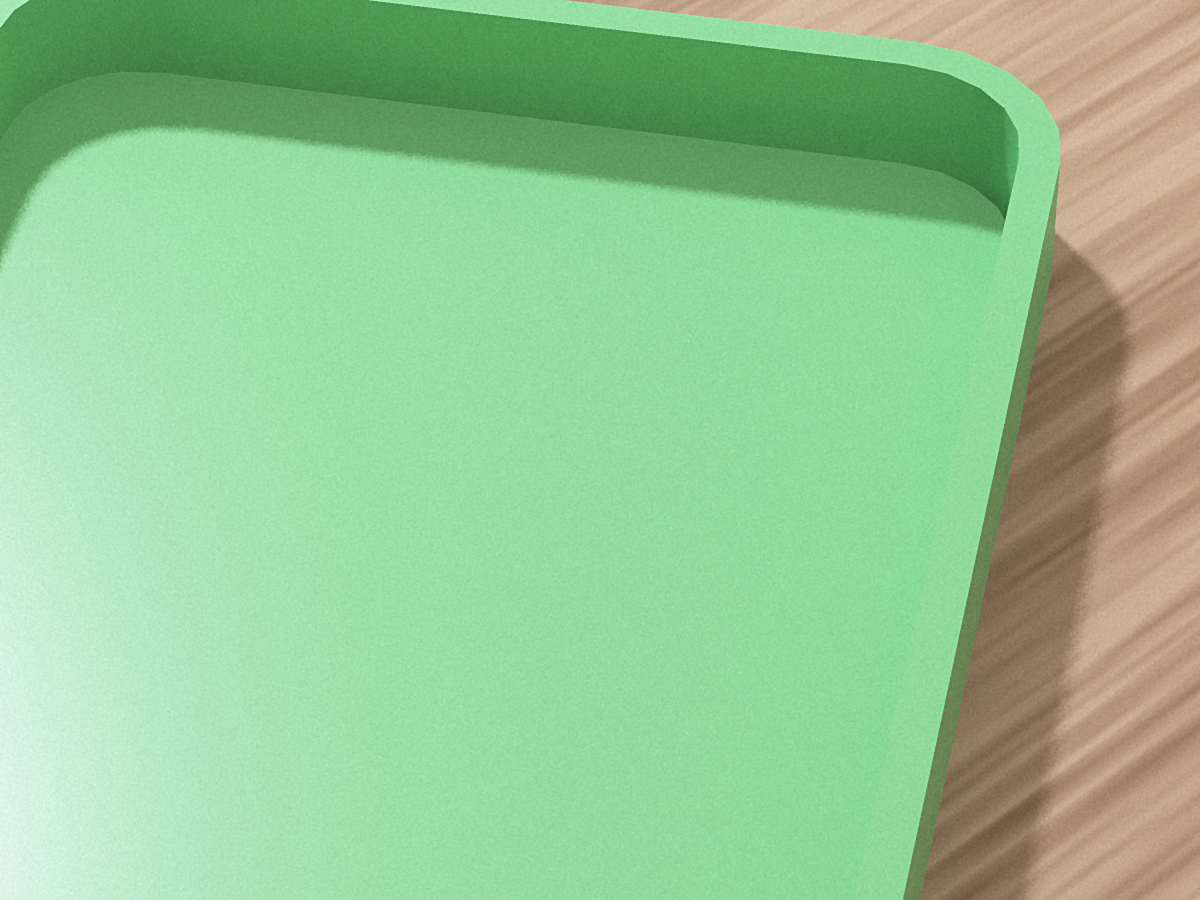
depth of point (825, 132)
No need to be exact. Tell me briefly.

About 99cm.

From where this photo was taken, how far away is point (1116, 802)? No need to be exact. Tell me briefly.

The depth is 86cm.

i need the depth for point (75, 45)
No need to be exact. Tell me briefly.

Roughly 100cm.

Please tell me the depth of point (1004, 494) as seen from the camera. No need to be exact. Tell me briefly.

92cm.

